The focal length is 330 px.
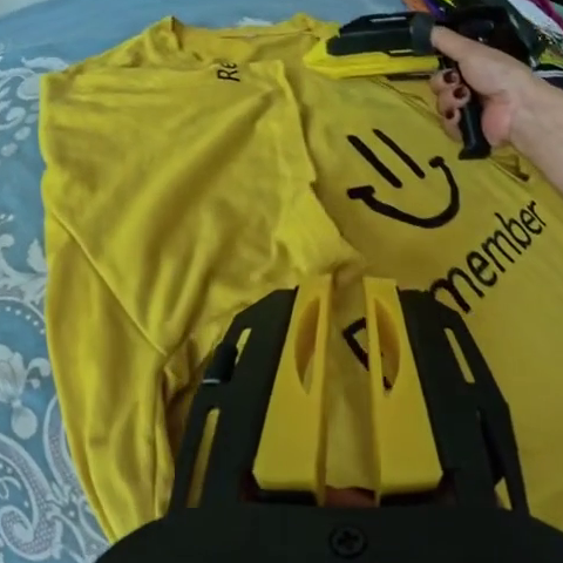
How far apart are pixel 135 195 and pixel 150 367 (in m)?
0.16

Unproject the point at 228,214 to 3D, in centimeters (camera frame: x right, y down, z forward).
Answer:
(-5.0, -6.1, 30.0)

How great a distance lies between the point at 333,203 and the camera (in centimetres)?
32.5

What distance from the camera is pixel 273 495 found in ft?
0.20

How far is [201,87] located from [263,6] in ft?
1.21

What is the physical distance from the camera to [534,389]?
260 millimetres

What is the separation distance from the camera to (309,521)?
49 millimetres

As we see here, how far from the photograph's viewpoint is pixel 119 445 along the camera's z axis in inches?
7.66

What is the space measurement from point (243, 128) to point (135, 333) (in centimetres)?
25.0

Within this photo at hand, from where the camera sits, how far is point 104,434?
0.20m

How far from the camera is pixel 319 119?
0.39m

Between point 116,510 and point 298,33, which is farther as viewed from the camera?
point 298,33

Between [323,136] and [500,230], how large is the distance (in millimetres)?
255

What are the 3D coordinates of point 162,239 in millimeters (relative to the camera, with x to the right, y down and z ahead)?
(-103, -35, 277)

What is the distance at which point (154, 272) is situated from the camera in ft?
0.86

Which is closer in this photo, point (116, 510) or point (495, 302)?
point (116, 510)

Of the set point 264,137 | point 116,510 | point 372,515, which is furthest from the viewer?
point 264,137

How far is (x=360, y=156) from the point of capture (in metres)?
0.37

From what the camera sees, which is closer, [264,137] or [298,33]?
[264,137]

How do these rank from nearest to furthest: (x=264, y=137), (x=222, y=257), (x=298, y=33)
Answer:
1. (x=222, y=257)
2. (x=264, y=137)
3. (x=298, y=33)

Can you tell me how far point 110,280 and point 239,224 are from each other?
0.12 metres

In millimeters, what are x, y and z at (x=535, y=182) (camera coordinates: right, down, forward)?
(416, -173, 428)

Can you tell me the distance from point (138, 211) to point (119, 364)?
0.443 ft
